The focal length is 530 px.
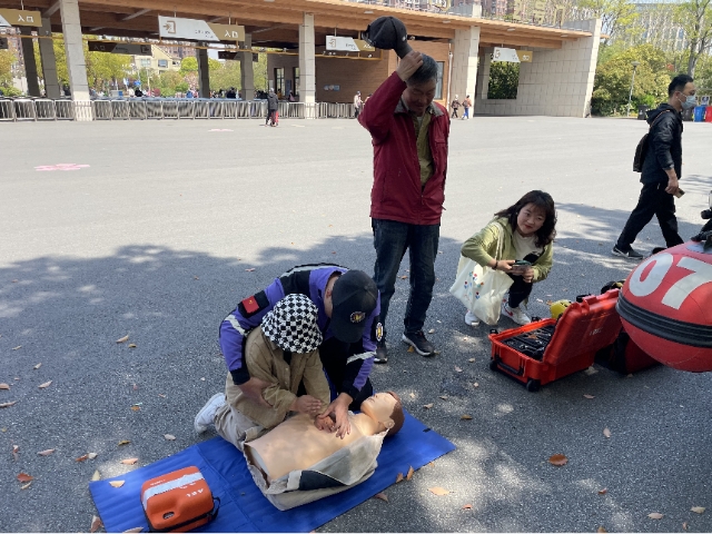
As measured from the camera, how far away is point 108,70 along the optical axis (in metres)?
56.0

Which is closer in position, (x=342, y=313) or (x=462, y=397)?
(x=342, y=313)

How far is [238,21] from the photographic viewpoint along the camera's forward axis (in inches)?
1246

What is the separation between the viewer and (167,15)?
1115 inches

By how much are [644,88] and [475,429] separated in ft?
159

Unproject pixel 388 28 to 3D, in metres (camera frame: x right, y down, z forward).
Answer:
(0.17, -1.24, 2.78)

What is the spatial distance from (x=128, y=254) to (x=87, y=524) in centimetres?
411

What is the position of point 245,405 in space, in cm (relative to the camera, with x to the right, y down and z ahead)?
(-59, 73, 283)

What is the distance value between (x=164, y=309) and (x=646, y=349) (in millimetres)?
3756

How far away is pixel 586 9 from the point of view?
2355 inches

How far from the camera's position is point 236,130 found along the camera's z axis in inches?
861

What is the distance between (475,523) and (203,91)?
1639 inches

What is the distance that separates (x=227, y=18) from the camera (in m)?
31.4

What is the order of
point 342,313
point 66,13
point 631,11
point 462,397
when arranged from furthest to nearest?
point 631,11
point 66,13
point 462,397
point 342,313

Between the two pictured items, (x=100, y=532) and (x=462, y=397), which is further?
(x=462, y=397)

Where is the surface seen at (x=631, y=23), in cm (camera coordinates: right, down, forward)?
(3265, -2883, 6322)

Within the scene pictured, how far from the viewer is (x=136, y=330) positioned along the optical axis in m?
4.32

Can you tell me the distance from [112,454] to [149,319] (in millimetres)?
1734

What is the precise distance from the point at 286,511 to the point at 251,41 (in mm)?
40541

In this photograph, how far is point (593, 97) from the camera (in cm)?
4238

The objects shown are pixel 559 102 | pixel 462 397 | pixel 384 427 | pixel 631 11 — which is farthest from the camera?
pixel 631 11

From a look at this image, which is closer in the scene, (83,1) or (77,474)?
(77,474)

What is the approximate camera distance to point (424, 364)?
400cm
